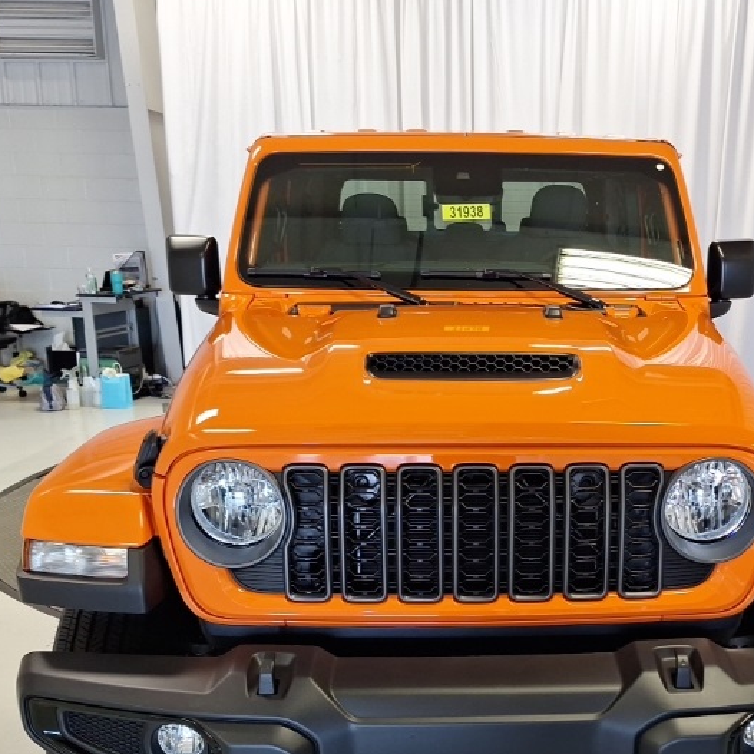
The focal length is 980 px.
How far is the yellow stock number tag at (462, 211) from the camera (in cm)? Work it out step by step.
Edge pixels: (440, 213), (492, 213)
Actual span ≈ 17.1 cm
Apparent span = 492 − 440 = 52 px
Distance from the camera = focal length × actual span ÷ apparent span = 980 × 17.1 ÷ 52 = 322.3 cm
